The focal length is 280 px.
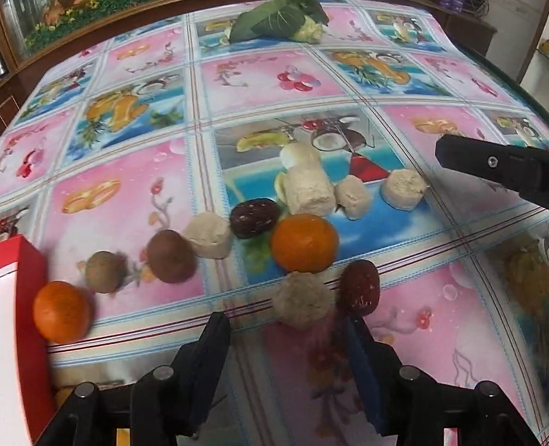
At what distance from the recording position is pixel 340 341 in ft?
0.387

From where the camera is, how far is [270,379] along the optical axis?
109 mm

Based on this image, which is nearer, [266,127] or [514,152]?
[514,152]

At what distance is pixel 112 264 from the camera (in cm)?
12.8

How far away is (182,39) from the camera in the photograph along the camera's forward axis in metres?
0.334

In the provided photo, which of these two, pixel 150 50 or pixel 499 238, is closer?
pixel 499 238

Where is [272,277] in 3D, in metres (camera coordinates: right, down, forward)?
(-0.001, 0.027, 0.138)

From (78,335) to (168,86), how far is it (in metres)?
0.247

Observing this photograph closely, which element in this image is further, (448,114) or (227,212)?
(448,114)

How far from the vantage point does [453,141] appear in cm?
11.4

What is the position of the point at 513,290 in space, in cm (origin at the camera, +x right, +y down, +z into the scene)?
(14.9, 3.9, 12.5)

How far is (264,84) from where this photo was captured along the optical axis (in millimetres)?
245

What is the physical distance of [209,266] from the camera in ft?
0.466

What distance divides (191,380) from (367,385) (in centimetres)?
5.3

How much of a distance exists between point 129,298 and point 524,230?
0.874 feet

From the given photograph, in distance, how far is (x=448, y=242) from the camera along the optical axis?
0.146 meters

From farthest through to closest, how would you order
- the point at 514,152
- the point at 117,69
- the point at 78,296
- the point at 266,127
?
the point at 117,69, the point at 266,127, the point at 78,296, the point at 514,152

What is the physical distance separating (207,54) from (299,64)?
120 mm

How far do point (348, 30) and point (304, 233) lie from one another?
398mm

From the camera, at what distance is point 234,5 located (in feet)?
1.214

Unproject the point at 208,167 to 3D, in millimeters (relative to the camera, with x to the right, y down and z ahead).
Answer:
(-44, -37, 182)

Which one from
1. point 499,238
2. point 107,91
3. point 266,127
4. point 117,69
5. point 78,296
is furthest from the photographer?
point 117,69
